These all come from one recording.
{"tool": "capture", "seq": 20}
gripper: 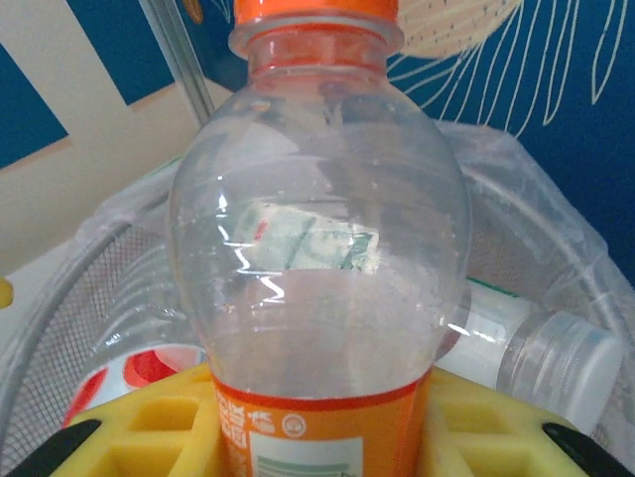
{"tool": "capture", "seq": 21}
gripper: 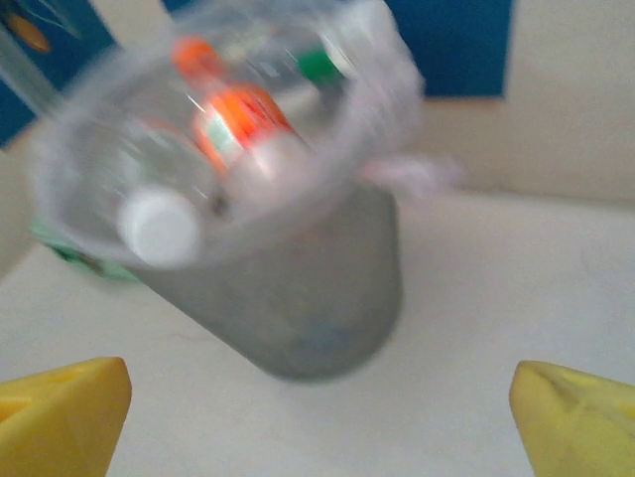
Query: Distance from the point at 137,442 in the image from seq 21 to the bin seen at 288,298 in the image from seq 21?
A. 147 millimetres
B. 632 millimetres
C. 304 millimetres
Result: C
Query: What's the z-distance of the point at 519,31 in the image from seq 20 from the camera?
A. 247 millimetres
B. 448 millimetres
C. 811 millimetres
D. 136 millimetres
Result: A
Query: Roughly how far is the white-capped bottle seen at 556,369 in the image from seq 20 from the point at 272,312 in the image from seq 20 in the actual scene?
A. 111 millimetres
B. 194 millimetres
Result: A
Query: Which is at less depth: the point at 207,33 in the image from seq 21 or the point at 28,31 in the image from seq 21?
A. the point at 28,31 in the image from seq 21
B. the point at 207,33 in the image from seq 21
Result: B
